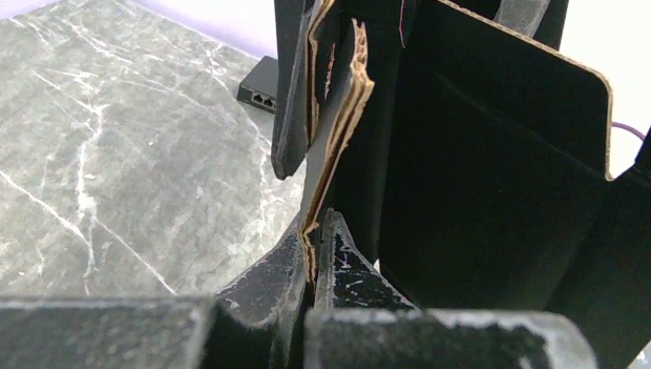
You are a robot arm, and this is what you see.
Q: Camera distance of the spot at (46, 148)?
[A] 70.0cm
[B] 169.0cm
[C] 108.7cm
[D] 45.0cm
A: [D] 45.0cm
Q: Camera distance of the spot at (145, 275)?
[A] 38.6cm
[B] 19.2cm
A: [A] 38.6cm
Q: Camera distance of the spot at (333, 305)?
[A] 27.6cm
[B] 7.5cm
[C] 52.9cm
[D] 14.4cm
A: [B] 7.5cm
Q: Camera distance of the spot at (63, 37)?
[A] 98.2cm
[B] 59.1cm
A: [B] 59.1cm
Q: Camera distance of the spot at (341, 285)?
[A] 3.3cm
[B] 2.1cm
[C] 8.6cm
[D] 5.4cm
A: [C] 8.6cm
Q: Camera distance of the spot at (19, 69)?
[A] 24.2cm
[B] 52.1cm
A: [B] 52.1cm
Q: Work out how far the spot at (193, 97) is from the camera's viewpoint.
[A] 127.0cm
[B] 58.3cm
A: [B] 58.3cm
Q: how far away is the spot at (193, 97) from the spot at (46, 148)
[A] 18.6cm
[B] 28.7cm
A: [A] 18.6cm
